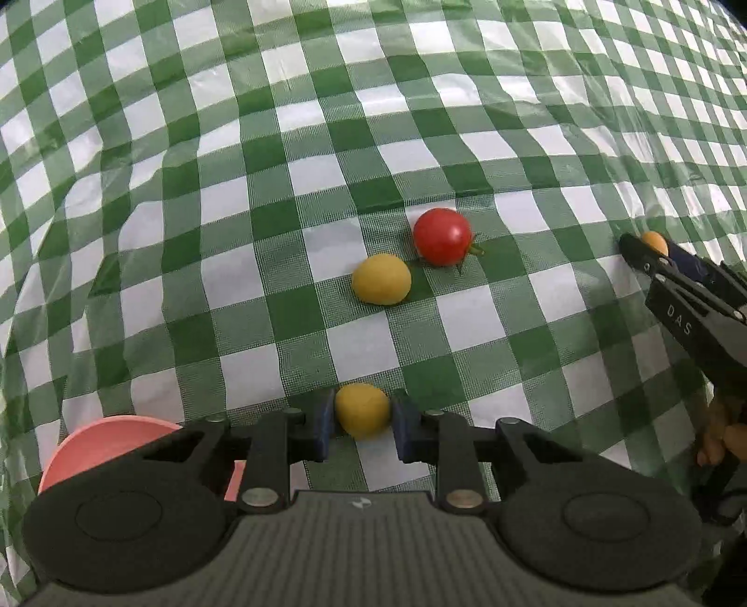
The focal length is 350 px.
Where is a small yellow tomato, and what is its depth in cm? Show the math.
Position in the image: (362, 410)
Endpoints: (361, 382), (365, 438)
Apparent size = √((365 - 361)² + (438 - 382)²) = 56 px
Physical size ≈ 2.3 cm
Depth = focal length × physical size / apparent size = 350 × 2.3 / 56 = 14.4 cm
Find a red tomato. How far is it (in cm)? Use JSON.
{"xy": [441, 236], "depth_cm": 17.5}
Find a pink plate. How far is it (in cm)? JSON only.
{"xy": [100, 443], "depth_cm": 13.6}
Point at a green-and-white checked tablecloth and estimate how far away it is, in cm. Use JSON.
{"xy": [326, 139], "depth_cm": 21.3}
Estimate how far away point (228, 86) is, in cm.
21.3
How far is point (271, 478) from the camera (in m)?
0.07
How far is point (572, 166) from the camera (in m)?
0.21
